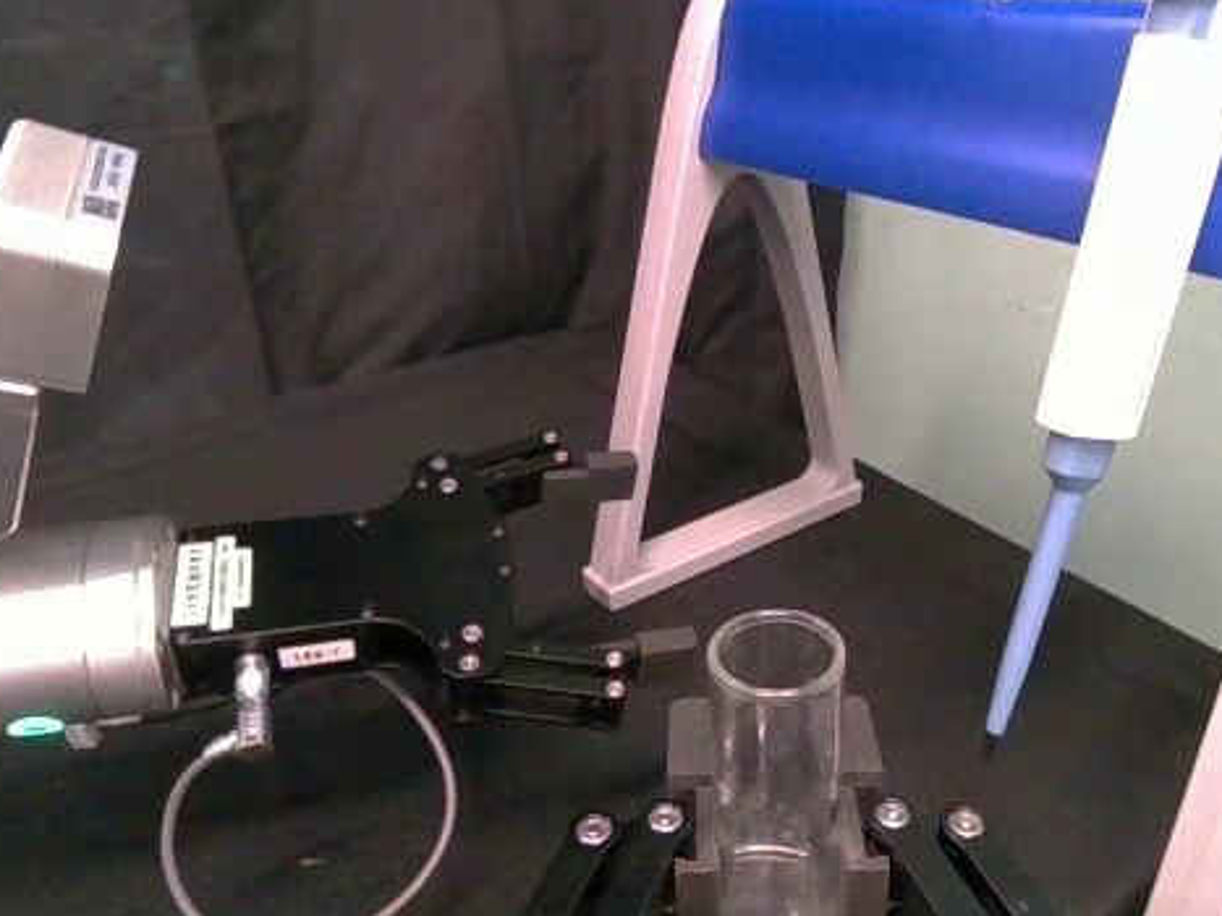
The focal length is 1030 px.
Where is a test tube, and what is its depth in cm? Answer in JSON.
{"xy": [778, 658], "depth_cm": 14.1}
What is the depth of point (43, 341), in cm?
20.6
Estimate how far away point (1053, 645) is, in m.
0.471
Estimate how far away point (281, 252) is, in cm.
69.7
